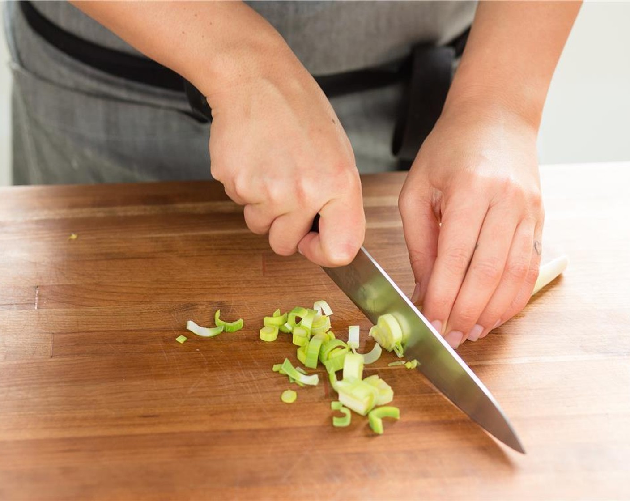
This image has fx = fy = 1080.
Prompt: Of the knife and the point at (119, 115), which sits deeper in the scene? Answer in a sentence.
Response: From the camera's viewpoint, the farther of the knife and the point at (119, 115) is the point at (119, 115).

Prompt: Can you tell how far the curved leek slice near (203, 329) is from the camera? In centimetres, please. Answer in a sentence.
Response: The range from the camera to the curved leek slice near (203, 329) is 72.8 cm.

Prompt: Range to the point at (384, 329)? In centimetres, please. Answer in a sentence.
Response: The point at (384, 329) appears at a camera distance of 71.1 cm.

Prompt: What's the depth of the point at (397, 92) in this frame? In centimetres, please. Answer in a sentence.
Response: The z-distance from the camera to the point at (397, 92) is 92.4 cm.

Prompt: What distance separates the point at (528, 190) from the camera? In centimetres, please. Answer in a sentence.
Response: The camera's distance to the point at (528, 190) comes out to 73.2 cm.

Prompt: Give an estimate of the distance between the knife near (423, 343) and the curved leek slice near (203, 329). In centimetres, please. Answer in a sentence.
Response: A straight line from the knife near (423, 343) to the curved leek slice near (203, 329) would be 14.8 cm long.

